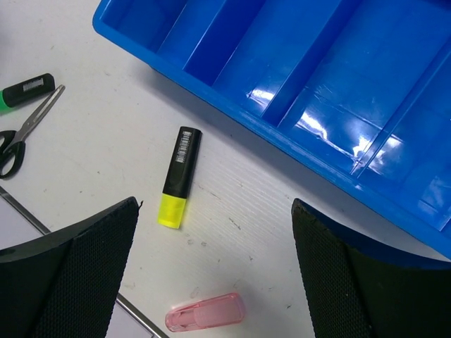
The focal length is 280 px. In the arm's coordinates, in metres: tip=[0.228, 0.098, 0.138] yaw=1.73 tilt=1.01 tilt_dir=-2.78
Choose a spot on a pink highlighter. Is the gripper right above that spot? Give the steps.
Pink highlighter: at (223, 310)
Going straight down, the gripper lands at: (257, 201)
Gap right in the image ≈ -0.034 m
Gap up in the image ≈ -0.106 m
Image right, in the arm's axes = (cos(yaw), sin(yaw)) = (cos(1.73), sin(1.73)) = (-0.159, 0.987)
Image up, in the arm's axes = (-sin(yaw), cos(yaw)) = (-0.987, -0.159)
Move = gap right × image right + gap up × image up = -0.034 × (-0.159, 0.987) + (-0.106) × (-0.987, -0.159) = (0.110, -0.017) m
New position = tip + move = (0.228, 0.098) + (0.110, -0.017) = (0.338, 0.081) m
Length of the move = √(0.110² + (-0.017)²) = 0.111 m
Lined up (within 0.02 m)? 0.111 ≥ 0.02, so no
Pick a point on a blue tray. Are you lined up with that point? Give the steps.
Blue tray: at (340, 81)
Going straight down, the gripper lands at: (257, 201)
Gap right in the image ≈ 0.078 m
Gap up in the image ≈ 0.109 m
Image right, in the arm's axes = (cos(yaw), sin(yaw)) = (cos(1.73), sin(1.73)) = (-0.159, 0.987)
Image up, in the arm's axes = (-sin(yaw), cos(yaw)) = (-0.987, -0.159)
Move = gap right × image right + gap up × image up = 0.078 × (-0.159, 0.987) + 0.109 × (-0.987, -0.159) = (-0.120, 0.060) m
New position = tip + move = (0.228, 0.098) + (-0.120, 0.060) = (0.108, 0.158) m
Length of the move = √((-0.120)² + 0.060²) = 0.134 m
Lined up (within 0.02 m)? 0.134 ≥ 0.02, so no
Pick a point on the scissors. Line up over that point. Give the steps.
Scissors: at (13, 146)
Going straight down, the gripper lands at: (257, 201)
Gap right in the image ≈ -0.331 m
Gap up in the image ≈ 0.070 m
Image right, in the arm's axes = (cos(yaw), sin(yaw)) = (cos(1.73), sin(1.73)) = (-0.159, 0.987)
Image up, in the arm's axes = (-sin(yaw), cos(yaw)) = (-0.987, -0.159)
Move = gap right × image right + gap up × image up = -0.331 × (-0.159, 0.987) + 0.070 × (-0.987, -0.159) = (-0.016, -0.338) m
New position = tip + move = (0.228, 0.098) + (-0.016, -0.338) = (0.212, -0.240) m
Length of the move = √((-0.016)² + (-0.338)²) = 0.338 m
Lined up already (within 0.02 m)? 0.338 ≥ 0.02, so no
